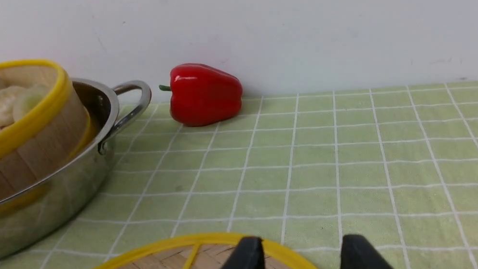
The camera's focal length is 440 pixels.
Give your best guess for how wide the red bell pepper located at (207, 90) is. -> About 85 mm.
